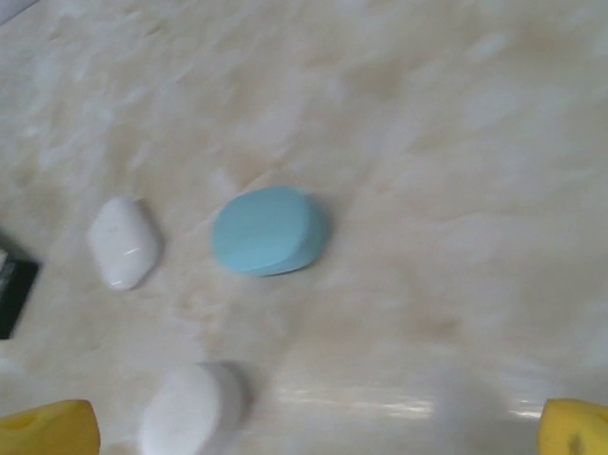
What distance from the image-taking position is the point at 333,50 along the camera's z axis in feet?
0.853

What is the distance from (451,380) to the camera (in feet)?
0.591

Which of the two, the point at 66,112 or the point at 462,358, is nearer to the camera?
the point at 462,358

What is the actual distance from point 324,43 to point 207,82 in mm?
90

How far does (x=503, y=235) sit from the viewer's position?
7.29 inches

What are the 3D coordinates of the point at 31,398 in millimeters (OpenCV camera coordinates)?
(-198, 125, 326)

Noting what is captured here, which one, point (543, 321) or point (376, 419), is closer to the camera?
point (543, 321)

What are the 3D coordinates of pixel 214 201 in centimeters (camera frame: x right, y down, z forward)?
(-5.4, -1.6, 27.8)

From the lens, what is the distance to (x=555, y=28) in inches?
7.75

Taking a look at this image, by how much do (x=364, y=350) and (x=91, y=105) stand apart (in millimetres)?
313

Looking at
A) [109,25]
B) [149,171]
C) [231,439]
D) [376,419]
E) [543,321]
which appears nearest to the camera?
[543,321]

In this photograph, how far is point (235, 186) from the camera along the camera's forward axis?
0.273 m

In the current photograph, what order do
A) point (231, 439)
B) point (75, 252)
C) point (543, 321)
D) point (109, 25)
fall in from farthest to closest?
point (109, 25), point (75, 252), point (231, 439), point (543, 321)

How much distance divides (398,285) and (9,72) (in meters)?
0.489

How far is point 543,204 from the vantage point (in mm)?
180

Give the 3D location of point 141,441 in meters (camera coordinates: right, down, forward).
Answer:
(-0.082, 0.108, 0.225)

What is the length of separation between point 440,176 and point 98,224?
21.9 centimetres

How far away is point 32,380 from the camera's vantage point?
331 mm

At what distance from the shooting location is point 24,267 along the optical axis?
0.353m

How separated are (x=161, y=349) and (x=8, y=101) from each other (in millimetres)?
356

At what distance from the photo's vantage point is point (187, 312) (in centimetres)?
26.6

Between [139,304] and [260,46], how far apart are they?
7.11 inches
